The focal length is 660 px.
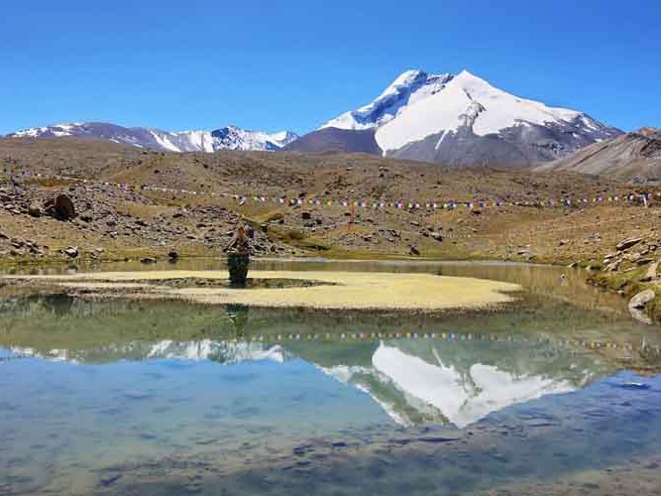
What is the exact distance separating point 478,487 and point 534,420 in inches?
175

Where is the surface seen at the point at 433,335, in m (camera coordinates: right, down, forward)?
(3.88, 3.30, 24.77)

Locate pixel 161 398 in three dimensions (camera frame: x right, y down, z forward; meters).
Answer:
(-3.97, 3.52, 15.40)

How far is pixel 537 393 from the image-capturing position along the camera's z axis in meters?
16.6

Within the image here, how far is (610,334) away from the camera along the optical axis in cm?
2593

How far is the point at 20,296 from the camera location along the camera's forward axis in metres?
35.2

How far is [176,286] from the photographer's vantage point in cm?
4263

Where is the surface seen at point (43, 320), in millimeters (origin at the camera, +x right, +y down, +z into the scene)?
(-11800, 2994, 27005)

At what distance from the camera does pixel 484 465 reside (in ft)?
36.8

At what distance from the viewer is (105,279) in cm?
4665

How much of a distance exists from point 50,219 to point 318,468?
244ft

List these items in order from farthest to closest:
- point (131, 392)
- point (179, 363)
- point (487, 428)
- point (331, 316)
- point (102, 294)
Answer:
1. point (102, 294)
2. point (331, 316)
3. point (179, 363)
4. point (131, 392)
5. point (487, 428)

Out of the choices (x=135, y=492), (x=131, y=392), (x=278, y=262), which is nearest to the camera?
(x=135, y=492)

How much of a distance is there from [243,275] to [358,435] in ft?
110

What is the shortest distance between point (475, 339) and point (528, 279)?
34732 millimetres

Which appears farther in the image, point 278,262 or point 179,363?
point 278,262

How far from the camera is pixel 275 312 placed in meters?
30.4

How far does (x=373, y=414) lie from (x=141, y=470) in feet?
17.7

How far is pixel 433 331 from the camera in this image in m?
25.7

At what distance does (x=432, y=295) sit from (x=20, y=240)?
46.9m

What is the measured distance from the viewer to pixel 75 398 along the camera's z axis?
1533 centimetres

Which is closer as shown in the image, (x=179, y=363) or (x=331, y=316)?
(x=179, y=363)

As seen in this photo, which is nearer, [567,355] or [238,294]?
[567,355]
